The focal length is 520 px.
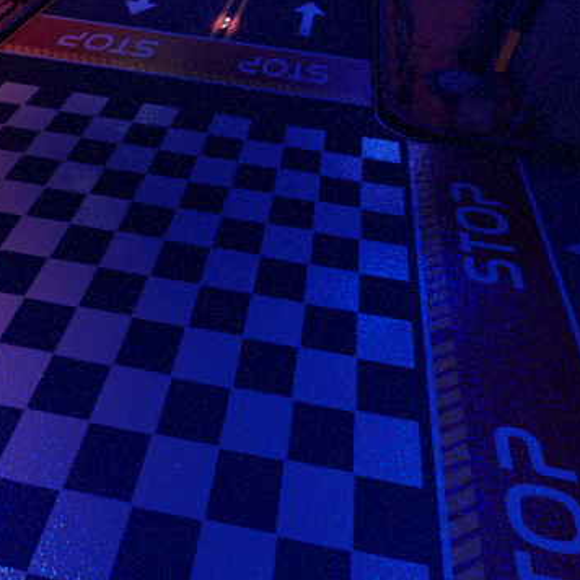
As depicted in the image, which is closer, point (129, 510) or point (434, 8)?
point (129, 510)

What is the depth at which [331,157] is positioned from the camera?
11.9 meters

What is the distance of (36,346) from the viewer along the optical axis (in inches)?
306

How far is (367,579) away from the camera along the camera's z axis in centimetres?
652

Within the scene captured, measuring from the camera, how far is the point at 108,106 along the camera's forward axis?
12151 mm

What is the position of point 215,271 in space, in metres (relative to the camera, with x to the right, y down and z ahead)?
(-1.35, -0.37, 9.21)

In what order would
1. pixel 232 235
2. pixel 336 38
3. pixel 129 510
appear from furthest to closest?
1. pixel 336 38
2. pixel 232 235
3. pixel 129 510

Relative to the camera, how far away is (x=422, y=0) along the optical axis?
1852 cm

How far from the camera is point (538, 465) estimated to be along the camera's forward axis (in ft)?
25.4

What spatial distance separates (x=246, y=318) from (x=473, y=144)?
25.5 feet

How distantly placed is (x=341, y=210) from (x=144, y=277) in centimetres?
424

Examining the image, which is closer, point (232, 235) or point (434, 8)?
point (232, 235)

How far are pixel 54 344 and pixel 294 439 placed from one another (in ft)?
12.7

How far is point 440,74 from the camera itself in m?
14.6

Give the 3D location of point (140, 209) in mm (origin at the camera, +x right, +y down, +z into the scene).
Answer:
(-2966, -1619, 9979)

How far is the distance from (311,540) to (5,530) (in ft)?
12.0

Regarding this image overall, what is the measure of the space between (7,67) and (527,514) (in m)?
14.7

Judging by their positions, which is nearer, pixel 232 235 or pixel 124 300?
pixel 124 300

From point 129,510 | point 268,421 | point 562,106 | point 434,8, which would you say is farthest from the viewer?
point 434,8

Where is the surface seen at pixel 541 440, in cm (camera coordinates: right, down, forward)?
(354, 209, 799)

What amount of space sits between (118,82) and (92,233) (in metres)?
5.71

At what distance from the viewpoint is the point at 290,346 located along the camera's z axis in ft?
27.6

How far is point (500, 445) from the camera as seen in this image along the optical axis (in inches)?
309
